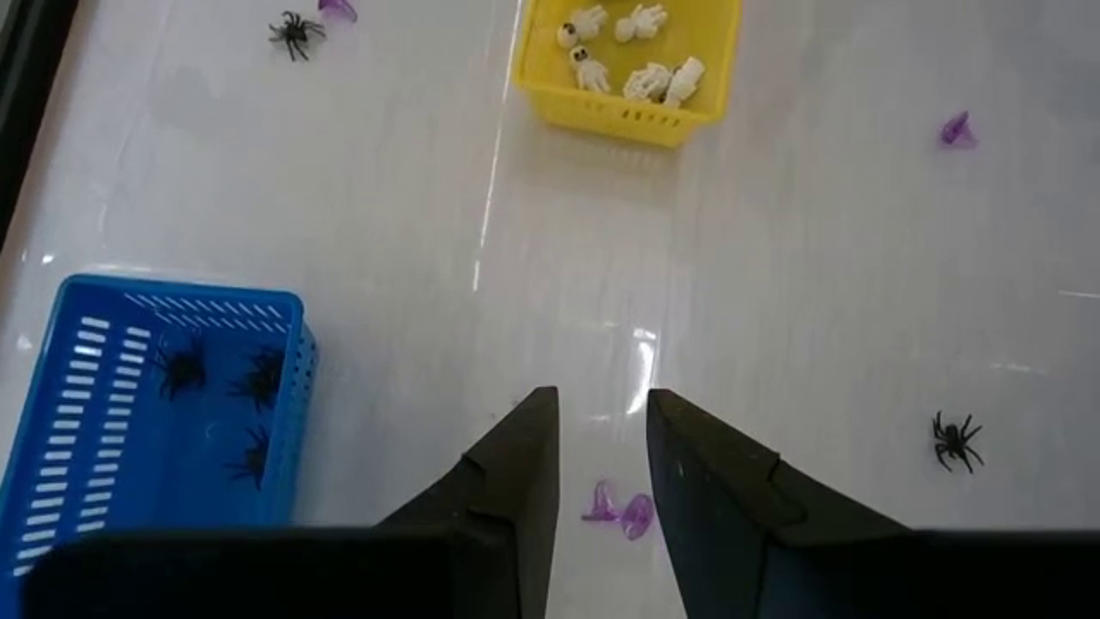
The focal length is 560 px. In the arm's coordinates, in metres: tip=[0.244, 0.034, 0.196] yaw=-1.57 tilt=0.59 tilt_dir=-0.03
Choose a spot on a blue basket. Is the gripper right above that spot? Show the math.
Blue basket: pixel (128, 453)
Where the gripper would land: (567, 439)
Error right in the image: about -0.229 m
Error up in the image: about -0.008 m
Image right, in the arm's axes = (cos(yaw), sin(yaw)) = (cos(-1.57), sin(-1.57)) = (0.001, -1.000)
Image up, in the arm's axes = (-sin(yaw), cos(yaw)) = (1.000, 0.001)
Move = error right * image right + error up * image up = -0.229 * (0.001, -1.000) + (-0.008) * (1.000, 0.001) = (-0.008, 0.229) m
Goal = tip + move = (0.244, 0.034) + (-0.008, 0.229) = (0.236, 0.263) m
Length of the move = sqrt((-0.008)^2 + 0.229^2) = 0.229 m
Lined up (within 0.02 m)? 0.229 >= 0.02, so no
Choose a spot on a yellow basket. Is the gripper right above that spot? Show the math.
Yellow basket: pixel (696, 33)
Where the gripper would land: (567, 439)
Error right in the image: about 0.081 m
Error up in the image: about 0.245 m
Image right, in the arm's axes = (cos(yaw), sin(yaw)) = (cos(-1.57), sin(-1.57)) = (0.001, -1.000)
Image up, in the arm's axes = (-sin(yaw), cos(yaw)) = (1.000, 0.001)
Move = error right * image right + error up * image up = 0.081 * (0.001, -1.000) + 0.245 * (1.000, 0.001) = (0.245, -0.081) m
Goal = tip + move = (0.244, 0.034) + (0.245, -0.081) = (0.489, -0.047) m
Length of the move = sqrt(0.245^2 + (-0.081)^2) = 0.258 m
Lined up (within 0.02 m)? 0.258 >= 0.02, so no
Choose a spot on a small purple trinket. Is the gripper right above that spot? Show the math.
Small purple trinket: pixel (956, 136)
Where the gripper would land: (567, 439)
Error right in the image: about 0.246 m
Error up in the image: about 0.185 m
Image right, in the arm's axes = (cos(yaw), sin(yaw)) = (cos(-1.57), sin(-1.57)) = (0.001, -1.000)
Image up, in the arm's axes = (-sin(yaw), cos(yaw)) = (1.000, 0.001)
Move = error right * image right + error up * image up = 0.246 * (0.001, -1.000) + 0.185 * (1.000, 0.001) = (0.185, -0.246) m
Goal = tip + move = (0.244, 0.034) + (0.185, -0.246) = (0.429, -0.212) m
Length of the move = sqrt(0.185^2 + (-0.246)^2) = 0.308 m
Lined up (within 0.02 m)? 0.308 >= 0.02, so no
